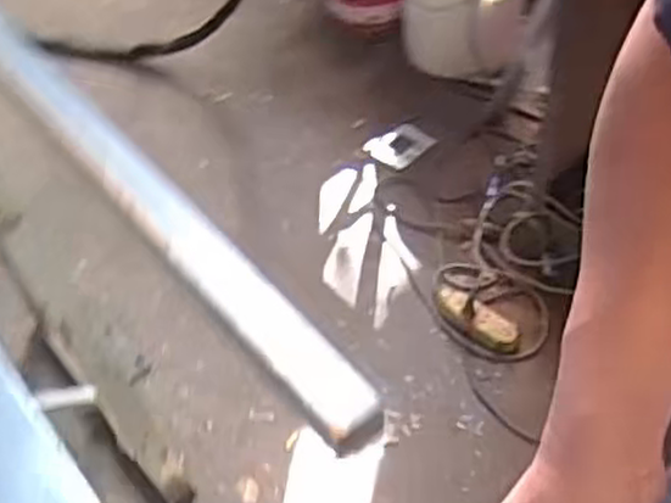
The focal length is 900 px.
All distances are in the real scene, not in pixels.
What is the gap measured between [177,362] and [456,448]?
1.766 feet

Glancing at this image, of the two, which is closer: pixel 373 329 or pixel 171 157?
pixel 373 329

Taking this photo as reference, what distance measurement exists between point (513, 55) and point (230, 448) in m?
1.149

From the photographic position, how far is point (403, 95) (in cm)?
218.8

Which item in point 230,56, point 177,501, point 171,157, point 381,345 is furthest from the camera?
point 230,56

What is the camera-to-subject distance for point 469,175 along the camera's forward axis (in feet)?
6.346

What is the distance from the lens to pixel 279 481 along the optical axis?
1542 mm

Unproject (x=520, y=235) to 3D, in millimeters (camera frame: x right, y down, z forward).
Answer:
(352, -29, 1748)

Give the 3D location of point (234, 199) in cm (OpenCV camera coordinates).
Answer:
(-22.1, -11.4, 196.0)

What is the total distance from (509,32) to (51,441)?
1.621m

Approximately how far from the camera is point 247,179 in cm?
196.1

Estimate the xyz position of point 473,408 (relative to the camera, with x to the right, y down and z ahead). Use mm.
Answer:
(241, 277, 1594)

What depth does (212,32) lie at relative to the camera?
2.208 m

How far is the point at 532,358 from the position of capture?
1.638m

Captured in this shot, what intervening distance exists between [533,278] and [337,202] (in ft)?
1.376

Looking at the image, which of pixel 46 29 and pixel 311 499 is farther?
pixel 46 29

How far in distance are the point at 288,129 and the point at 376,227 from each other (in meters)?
0.349

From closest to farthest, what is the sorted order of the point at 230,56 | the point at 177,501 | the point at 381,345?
the point at 177,501
the point at 381,345
the point at 230,56

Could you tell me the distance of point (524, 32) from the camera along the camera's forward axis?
2091mm

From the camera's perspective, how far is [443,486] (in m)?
1.518

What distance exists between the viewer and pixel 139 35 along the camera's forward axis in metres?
2.405

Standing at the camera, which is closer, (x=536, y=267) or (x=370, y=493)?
(x=370, y=493)

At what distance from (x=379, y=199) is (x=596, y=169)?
145.7cm
